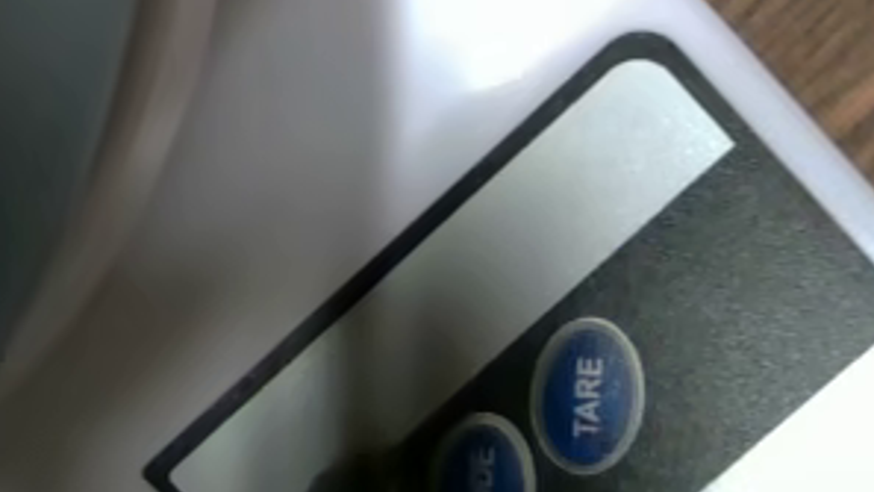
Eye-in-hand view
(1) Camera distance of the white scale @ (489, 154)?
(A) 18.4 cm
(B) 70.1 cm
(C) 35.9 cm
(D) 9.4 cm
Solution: D
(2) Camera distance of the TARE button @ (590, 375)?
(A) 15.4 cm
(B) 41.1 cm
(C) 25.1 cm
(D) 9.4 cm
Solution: D
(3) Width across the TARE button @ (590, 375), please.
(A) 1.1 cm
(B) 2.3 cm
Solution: A
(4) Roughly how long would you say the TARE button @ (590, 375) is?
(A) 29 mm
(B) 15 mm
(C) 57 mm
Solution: B
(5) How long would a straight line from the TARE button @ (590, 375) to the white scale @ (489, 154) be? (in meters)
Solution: 0.024 m
